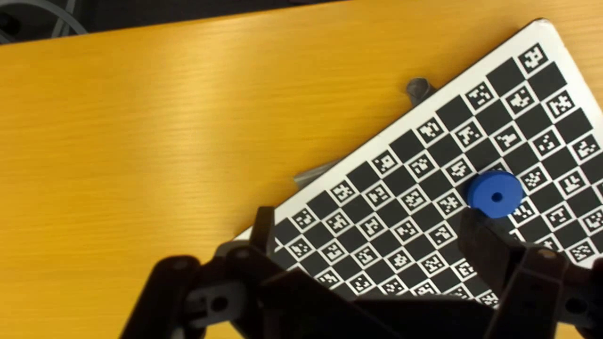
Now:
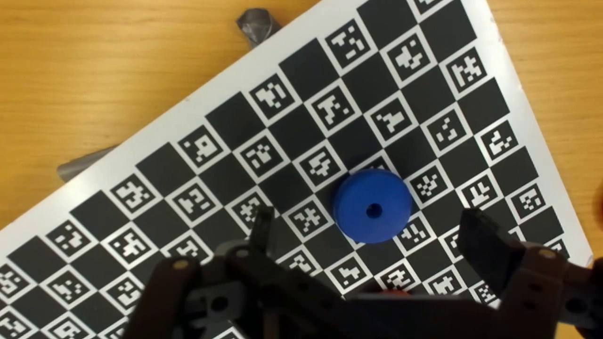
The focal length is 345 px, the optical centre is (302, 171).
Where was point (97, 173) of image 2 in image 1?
[324, 180]
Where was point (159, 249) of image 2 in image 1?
[354, 224]
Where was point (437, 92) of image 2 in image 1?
[539, 119]
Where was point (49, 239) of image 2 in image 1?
[293, 219]
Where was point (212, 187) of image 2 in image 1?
[389, 185]
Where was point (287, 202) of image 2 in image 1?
[436, 193]
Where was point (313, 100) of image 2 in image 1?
[456, 130]
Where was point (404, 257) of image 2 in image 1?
[515, 228]
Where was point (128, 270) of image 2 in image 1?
[335, 237]
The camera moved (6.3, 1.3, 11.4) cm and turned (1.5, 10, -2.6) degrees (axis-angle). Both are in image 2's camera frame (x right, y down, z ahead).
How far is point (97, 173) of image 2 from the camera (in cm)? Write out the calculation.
Same point in image 1: (324, 180)
Lens distortion: small
With the camera's turn undone = (324, 180) rotated by (-1.5, -10, 2.6) degrees = (263, 189)
Shift in x = 263 - 97 = 166 px
Pixels from centre = 263 - 302 = -39 px
Depth = (focal length * move right - pixels from centre * move ahead) / shift = (345 * 6.3 - (-39) * 11.4) / 166 = (2173.5 - (-444.6)) / 166 = 2618.1 / 166 = 15.8 cm
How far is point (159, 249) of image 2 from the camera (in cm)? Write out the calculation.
Same point in image 1: (354, 224)
Lens distortion: small
With the camera's turn undone = (354, 224) rotated by (-1.5, -10, 2.6) degrees = (291, 234)
Shift in x = 291 - 159 = 132 px
Pixels from centre = 291 - 302 = -11 px
Depth = (focal length * move right - pixels from centre * move ahead) / shift = (345 * 6.3 - (-11) * 11.4) / 132 = (2173.5 - (-125.4)) / 132 = 2298.9 / 132 = 17.4 cm
